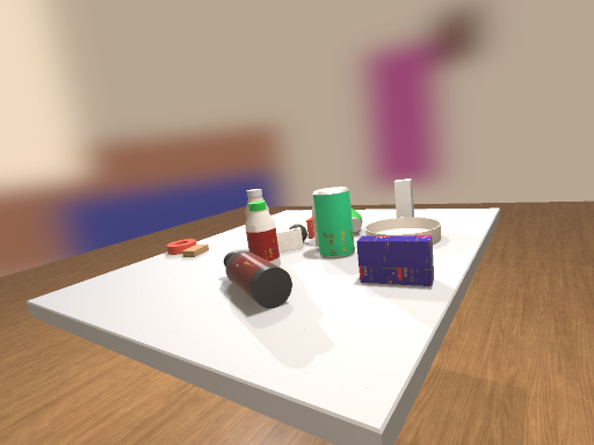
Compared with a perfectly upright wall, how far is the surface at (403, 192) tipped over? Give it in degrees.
Around 0°

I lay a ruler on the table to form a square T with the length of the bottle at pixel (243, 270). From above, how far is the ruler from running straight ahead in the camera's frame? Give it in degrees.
Around 61°

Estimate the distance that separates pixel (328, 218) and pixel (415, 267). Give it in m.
Around 0.19 meters

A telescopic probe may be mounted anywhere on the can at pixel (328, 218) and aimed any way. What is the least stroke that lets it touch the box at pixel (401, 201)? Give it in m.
Around 0.17 meters

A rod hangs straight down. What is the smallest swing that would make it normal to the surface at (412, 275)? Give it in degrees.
Around 90°

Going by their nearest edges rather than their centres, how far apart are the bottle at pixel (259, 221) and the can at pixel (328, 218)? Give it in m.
Around 0.08 meters

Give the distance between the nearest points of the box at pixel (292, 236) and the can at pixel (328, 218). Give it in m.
Around 0.06 meters

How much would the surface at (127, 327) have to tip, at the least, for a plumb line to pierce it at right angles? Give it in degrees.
Around 0°

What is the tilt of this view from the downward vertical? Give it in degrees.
Around 79°

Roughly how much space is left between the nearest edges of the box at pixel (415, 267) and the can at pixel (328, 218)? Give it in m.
Around 0.10 meters

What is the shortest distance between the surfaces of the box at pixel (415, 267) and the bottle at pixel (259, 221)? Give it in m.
Around 0.17 meters

